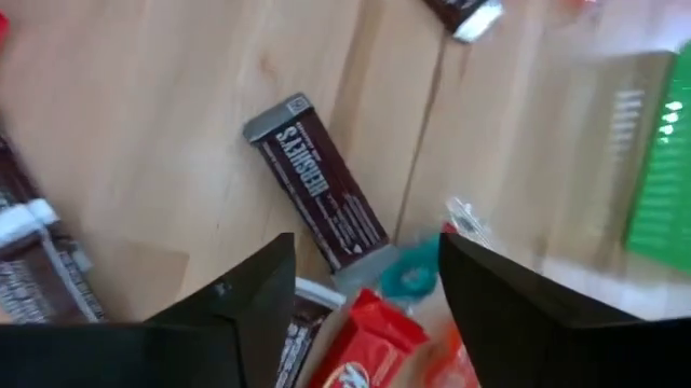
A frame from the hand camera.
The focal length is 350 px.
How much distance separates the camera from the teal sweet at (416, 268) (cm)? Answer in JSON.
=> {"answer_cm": 16.4}
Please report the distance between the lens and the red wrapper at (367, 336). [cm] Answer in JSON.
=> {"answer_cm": 15.4}
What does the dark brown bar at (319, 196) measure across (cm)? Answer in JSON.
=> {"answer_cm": 2.8}
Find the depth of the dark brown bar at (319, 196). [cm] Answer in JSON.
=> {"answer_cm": 15.3}
